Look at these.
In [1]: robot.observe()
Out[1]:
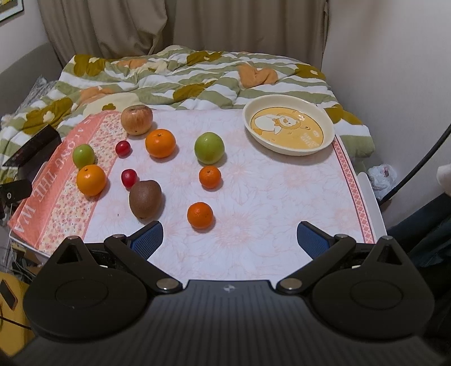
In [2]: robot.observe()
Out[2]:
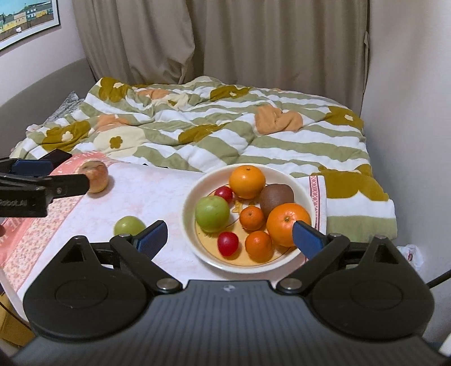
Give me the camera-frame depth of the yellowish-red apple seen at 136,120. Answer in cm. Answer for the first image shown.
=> 38.9
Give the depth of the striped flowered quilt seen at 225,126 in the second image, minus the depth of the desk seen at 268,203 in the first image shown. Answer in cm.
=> 47.7
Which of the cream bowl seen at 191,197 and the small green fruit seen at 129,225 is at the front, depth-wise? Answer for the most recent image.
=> small green fruit
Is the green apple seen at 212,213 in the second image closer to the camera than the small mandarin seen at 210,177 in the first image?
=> Yes.
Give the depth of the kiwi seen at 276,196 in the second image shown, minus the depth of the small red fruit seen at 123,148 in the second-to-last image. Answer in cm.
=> -7.4
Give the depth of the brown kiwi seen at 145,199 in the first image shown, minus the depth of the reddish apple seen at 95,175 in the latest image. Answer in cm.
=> -7.0
